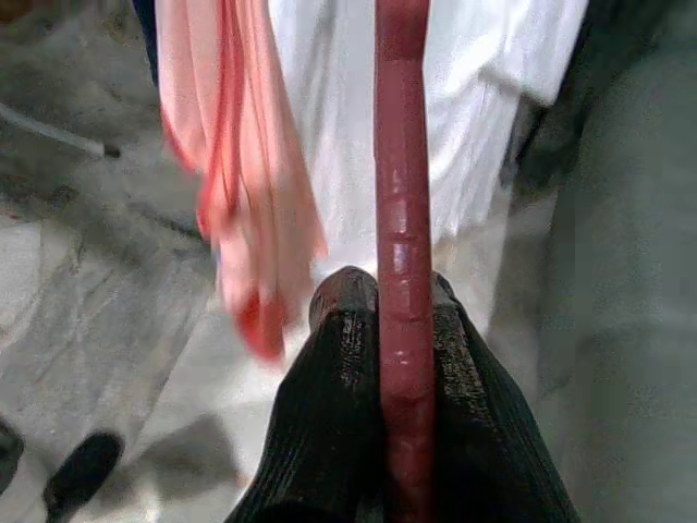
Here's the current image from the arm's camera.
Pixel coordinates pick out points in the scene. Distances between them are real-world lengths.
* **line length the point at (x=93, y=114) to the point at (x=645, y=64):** 118.0 centimeters
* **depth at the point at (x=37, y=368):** 75.9 centimeters
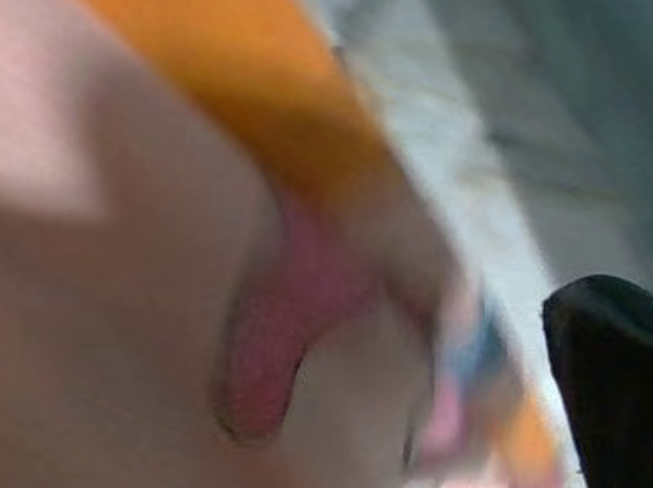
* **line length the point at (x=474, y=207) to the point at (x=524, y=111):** 15.8 centimeters
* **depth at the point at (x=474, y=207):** 85.8 centimeters
